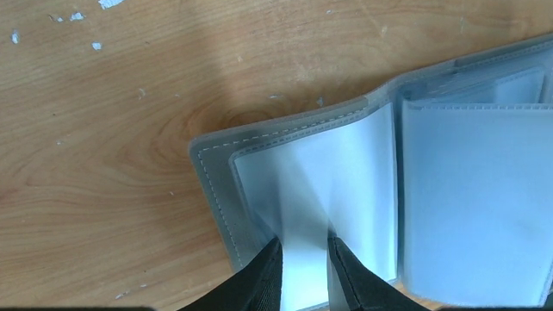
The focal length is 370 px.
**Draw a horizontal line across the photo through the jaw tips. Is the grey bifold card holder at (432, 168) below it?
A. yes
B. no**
B

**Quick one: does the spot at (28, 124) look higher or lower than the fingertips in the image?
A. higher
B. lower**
A

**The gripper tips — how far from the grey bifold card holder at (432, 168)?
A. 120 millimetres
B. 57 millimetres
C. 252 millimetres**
B

